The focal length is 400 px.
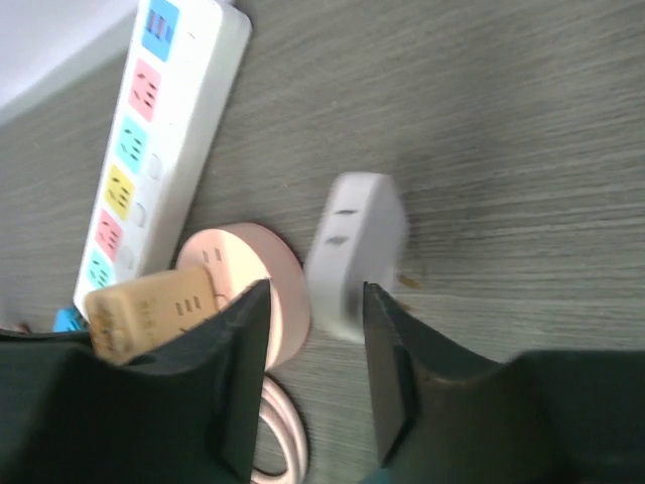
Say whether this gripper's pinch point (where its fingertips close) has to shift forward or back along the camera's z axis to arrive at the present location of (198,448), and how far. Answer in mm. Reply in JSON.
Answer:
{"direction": "back", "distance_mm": 84}

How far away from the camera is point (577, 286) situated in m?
0.167

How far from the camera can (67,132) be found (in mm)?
400

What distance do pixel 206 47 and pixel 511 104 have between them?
0.564 feet

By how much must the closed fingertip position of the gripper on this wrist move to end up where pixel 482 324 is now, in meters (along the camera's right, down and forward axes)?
(0.080, 0.022, 0.042)

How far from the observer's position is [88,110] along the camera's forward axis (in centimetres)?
37.0

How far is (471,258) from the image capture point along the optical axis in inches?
7.48

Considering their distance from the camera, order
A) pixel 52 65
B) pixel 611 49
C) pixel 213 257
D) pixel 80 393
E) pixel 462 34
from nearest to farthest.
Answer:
pixel 80 393 < pixel 611 49 < pixel 462 34 < pixel 213 257 < pixel 52 65

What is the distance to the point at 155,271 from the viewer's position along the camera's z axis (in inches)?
12.43

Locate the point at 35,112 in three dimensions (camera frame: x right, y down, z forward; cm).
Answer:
(-32.2, -14.4, 43.6)

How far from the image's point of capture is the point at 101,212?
1.059 feet

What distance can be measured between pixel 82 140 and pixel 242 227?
24.6 centimetres

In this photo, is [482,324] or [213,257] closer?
[482,324]

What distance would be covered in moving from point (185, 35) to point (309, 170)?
11.2 centimetres

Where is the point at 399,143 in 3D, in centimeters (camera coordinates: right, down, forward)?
(3.9, -5.0, 20.2)

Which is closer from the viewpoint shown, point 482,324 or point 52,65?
point 482,324

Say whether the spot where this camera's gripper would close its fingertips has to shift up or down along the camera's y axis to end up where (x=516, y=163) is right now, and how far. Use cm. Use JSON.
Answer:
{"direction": "up", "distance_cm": 5.2}

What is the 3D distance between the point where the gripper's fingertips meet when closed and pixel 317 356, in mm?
118

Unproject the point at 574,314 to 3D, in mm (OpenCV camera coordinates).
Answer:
(108, 31, 169)

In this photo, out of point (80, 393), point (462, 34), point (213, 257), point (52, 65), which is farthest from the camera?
point (52, 65)

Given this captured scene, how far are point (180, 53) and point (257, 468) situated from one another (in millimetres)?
300

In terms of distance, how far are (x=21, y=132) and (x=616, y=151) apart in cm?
57.2

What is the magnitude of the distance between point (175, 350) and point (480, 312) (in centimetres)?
15.5

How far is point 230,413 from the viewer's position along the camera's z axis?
0.078m

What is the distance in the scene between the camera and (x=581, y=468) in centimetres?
2.9

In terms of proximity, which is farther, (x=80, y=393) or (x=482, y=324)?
(x=482, y=324)

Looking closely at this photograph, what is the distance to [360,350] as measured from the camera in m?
0.234
